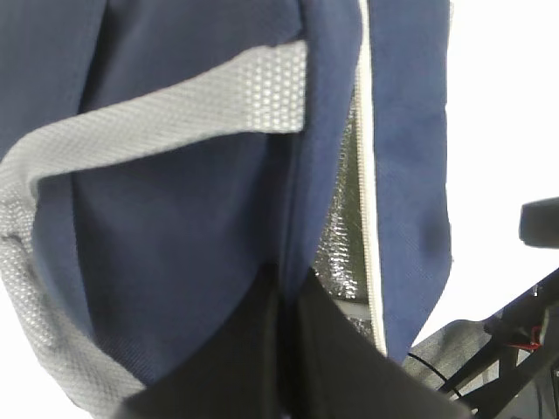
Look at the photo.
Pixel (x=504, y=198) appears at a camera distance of 0.45 metres.
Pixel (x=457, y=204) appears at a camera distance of 0.42 metres.
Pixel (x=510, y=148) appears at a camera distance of 0.44 metres.
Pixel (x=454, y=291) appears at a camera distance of 0.44 metres.
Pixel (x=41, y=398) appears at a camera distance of 0.28 metres.
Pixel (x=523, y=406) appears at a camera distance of 0.50 metres.
